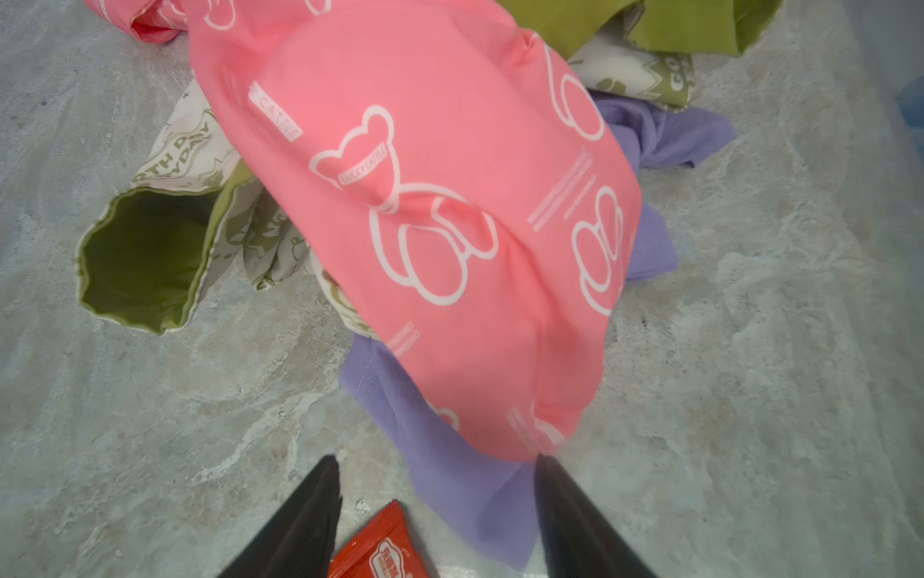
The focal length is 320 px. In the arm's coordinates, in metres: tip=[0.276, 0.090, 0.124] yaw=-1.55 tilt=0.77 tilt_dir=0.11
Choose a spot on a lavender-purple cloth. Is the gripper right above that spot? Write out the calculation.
Lavender-purple cloth: pixel (465, 480)
Spot straight below the gripper: (445, 441)
Error right in the image ≈ 0.010 m
Error up in the image ≈ -0.016 m
Image right, in the arm's axes = (cos(yaw), sin(yaw)) = (cos(-1.55), sin(-1.55)) = (0.021, -1.000)
Image up, in the arm's axes = (-sin(yaw), cos(yaw)) = (1.000, 0.021)
Move = error right × image right + error up × image up = 0.010 × (0.021, -1.000) + (-0.016) × (1.000, 0.021) = (-0.016, -0.010) m
Target = tip + move = (0.276, 0.090) + (-0.016, -0.010) = (0.260, 0.080) m
Length of the move = √((-0.016)² + (-0.010)²) = 0.019 m
Lined up (within 0.02 m)? 0.019 < 0.02, so yes
